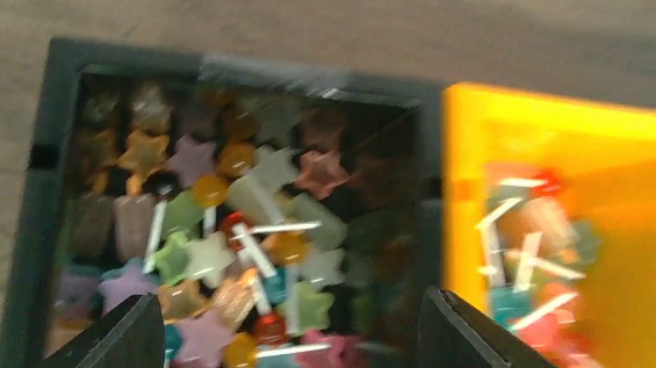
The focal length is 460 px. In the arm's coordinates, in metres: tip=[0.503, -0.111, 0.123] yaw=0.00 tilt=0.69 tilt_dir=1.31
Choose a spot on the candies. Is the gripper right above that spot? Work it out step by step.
Candies: at (251, 243)
Where the gripper would land: (244, 290)
Offset right in the image ≈ 0.002 m
Offset up in the image ≈ 0.020 m
Image right, in the arm's axes = (cos(yaw), sin(yaw)) = (cos(0.00), sin(0.00)) = (1.000, 0.000)
Image up, in the arm's axes = (-sin(yaw), cos(yaw)) = (0.000, 1.000)
Move = offset right * image right + offset up * image up = 0.002 * (1.000, 0.000) + 0.020 * (0.000, 1.000) = (0.002, 0.020) m
Goal = tip + move = (0.503, -0.111) + (0.002, 0.020) = (0.505, -0.091) m
Distance to move = sqrt(0.002^2 + 0.020^2) = 0.02010 m
Lined up (within 0.02 m)? 0.02010 >= 0.02, so no
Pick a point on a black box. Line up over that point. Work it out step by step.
Black box: at (30, 243)
Where the gripper would land: (244, 290)
Offset right in the image ≈ -0.064 m
Offset up in the image ≈ 0.018 m
Image right, in the arm's axes = (cos(yaw), sin(yaw)) = (cos(0.00), sin(0.00)) = (1.000, 0.000)
Image up, in the arm's axes = (-sin(yaw), cos(yaw)) = (0.000, 1.000)
Move = offset right * image right + offset up * image up = -0.064 * (1.000, 0.000) + 0.018 * (0.000, 1.000) = (-0.064, 0.018) m
Goal = tip + move = (0.503, -0.111) + (-0.064, 0.018) = (0.439, -0.093) m
Distance to move = sqrt((-0.064)^2 + 0.018^2) = 0.066 m
Lined up before the move (within 0.02 m)? 0.066 >= 0.02, so no
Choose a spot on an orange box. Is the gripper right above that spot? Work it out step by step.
Orange box: at (611, 172)
Where the gripper would land: (244, 290)
Offset right in the image ≈ 0.154 m
Offset up in the image ≈ 0.048 m
Image right, in the arm's axes = (cos(yaw), sin(yaw)) = (cos(0.00), sin(0.00)) = (1.000, 0.000)
Image up, in the arm's axes = (-sin(yaw), cos(yaw)) = (0.000, 1.000)
Move = offset right * image right + offset up * image up = 0.154 * (1.000, 0.000) + 0.048 * (0.000, 1.000) = (0.154, 0.048) m
Goal = tip + move = (0.503, -0.111) + (0.154, 0.048) = (0.657, -0.063) m
Distance to move = sqrt(0.154^2 + 0.048^2) = 0.161 m
Lined up (within 0.02 m)? 0.161 >= 0.02, so no
